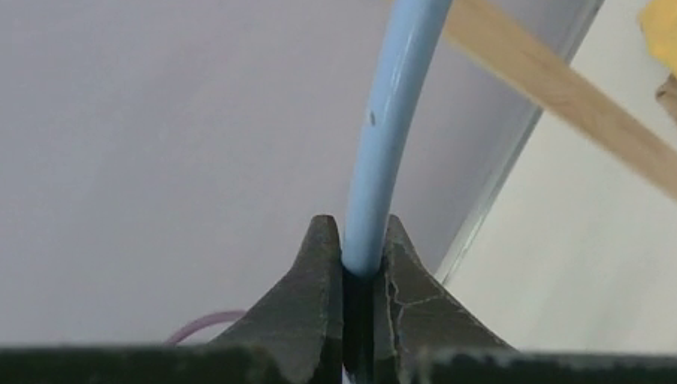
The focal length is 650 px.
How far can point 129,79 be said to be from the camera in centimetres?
60.0

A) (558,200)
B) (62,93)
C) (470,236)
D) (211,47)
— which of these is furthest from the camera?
(470,236)

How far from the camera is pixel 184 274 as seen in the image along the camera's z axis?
2.277 feet

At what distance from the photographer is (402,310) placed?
0.295 feet

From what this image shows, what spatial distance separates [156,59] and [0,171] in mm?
168

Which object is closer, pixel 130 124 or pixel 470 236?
pixel 130 124

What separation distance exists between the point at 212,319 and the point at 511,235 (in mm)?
340

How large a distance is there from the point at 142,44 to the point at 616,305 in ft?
1.611

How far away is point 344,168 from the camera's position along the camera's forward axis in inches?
28.77

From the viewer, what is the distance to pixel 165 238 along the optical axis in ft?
2.201

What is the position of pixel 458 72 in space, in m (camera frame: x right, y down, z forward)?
(0.141, -0.141, 0.748)

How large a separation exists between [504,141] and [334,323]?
2.373ft

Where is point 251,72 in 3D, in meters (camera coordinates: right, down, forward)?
(-0.086, -0.121, 0.646)

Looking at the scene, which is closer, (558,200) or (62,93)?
(62,93)

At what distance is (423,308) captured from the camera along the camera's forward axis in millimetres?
90

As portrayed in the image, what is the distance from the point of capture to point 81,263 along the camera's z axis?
64.4 cm

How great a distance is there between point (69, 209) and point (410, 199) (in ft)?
1.242

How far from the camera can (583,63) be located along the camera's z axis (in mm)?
702

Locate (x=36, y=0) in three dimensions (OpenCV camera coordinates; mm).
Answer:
(-255, -162, 546)

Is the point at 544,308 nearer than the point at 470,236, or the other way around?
the point at 544,308

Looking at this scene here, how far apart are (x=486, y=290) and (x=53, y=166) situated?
0.451 meters

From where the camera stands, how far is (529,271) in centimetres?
66.3

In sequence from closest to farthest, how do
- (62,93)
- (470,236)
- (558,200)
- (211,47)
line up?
1. (62,93)
2. (211,47)
3. (558,200)
4. (470,236)
